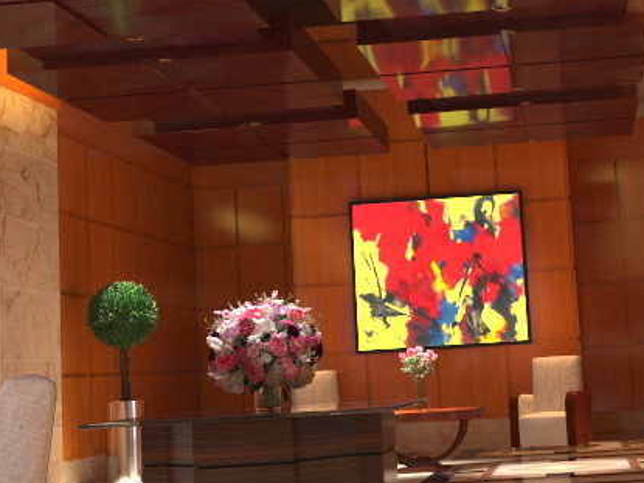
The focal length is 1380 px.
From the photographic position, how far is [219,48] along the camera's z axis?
10.2 m

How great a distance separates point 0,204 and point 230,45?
2753 mm

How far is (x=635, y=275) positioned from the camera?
1738 centimetres

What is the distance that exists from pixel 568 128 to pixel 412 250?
8.62 ft

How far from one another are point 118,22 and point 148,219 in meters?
7.64

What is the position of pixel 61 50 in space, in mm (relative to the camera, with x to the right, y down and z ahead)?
(-1893, -1400, 10241)

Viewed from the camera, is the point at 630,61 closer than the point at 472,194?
Yes

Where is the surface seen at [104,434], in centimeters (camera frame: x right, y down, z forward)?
(-224, 200, 1482)

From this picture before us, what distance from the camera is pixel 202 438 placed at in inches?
283

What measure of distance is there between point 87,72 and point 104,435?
5402 mm

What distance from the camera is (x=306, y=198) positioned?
1605 centimetres

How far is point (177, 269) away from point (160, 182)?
3.94 feet

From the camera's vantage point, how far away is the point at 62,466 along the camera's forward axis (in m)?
12.8

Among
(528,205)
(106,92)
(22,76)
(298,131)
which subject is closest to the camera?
(22,76)

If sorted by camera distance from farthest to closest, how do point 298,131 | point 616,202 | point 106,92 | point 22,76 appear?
point 616,202
point 298,131
point 106,92
point 22,76

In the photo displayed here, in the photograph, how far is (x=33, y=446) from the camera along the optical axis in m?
3.42

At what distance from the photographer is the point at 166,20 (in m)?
9.13

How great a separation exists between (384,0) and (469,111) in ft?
13.4

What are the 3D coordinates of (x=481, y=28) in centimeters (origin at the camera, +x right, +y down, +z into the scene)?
(116, -154, 986)

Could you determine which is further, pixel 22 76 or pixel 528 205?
pixel 528 205

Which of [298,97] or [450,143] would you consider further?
[450,143]

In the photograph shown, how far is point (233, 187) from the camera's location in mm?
18527

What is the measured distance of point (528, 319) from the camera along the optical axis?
1537 cm
